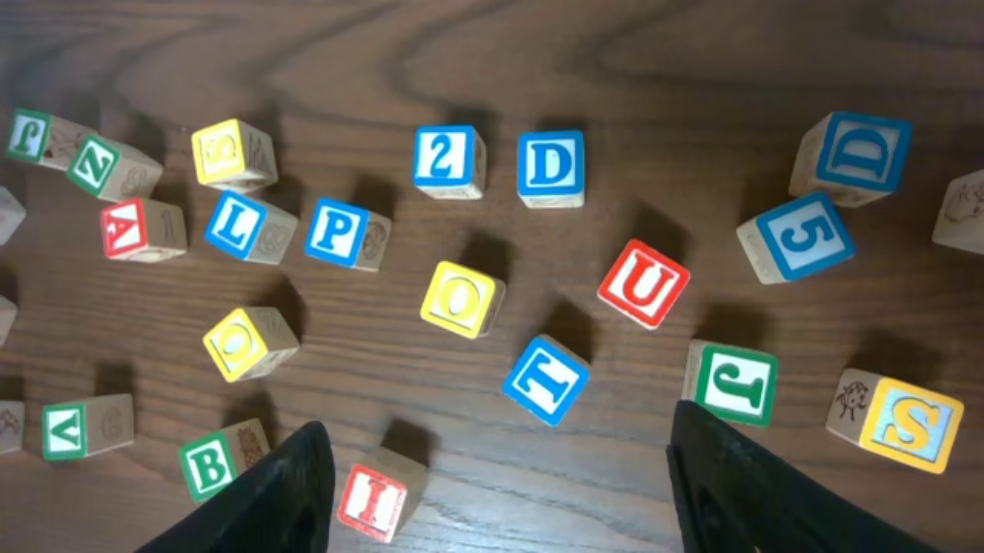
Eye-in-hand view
Q: From the camera's view, to sweep the block at <894, 417> away from the gripper, do you sweep to the right?
A: Yes.
Q: If a laser pointer's dot moved from the block at <894, 417> to the blue-framed cube at <551, 148> on a screen displaying this picture, would it travel right or left?
A: Left.
Q: Sweeping a ruler's edge bottom-to-top across the picture, which object does it meet first, the blue-framed cube at <551, 148> or the yellow cube at <466, 294>?
A: The yellow cube.
